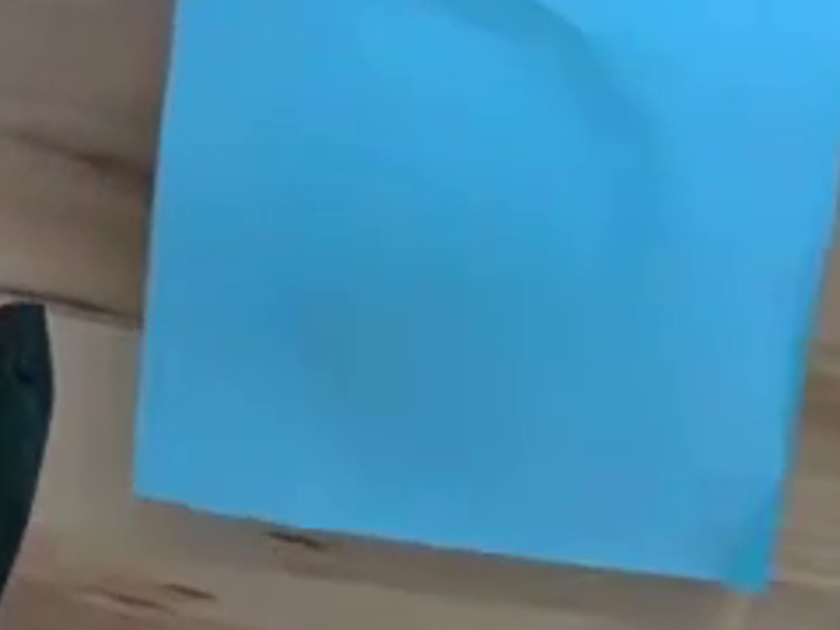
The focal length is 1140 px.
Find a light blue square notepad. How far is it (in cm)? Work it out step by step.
Pixel: (516, 82)
Endpoints: (160, 173), (823, 261)
Apparent span = √((823 − 160)² + (261 − 173)²) = 669 px
Actual span ≈ 7.5 cm
Depth = focal length × actual span / apparent span = 1140 × 7.5 / 669 = 12.8 cm
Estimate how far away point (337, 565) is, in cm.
13.9
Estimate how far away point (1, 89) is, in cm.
13.5
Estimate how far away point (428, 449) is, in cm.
13.2
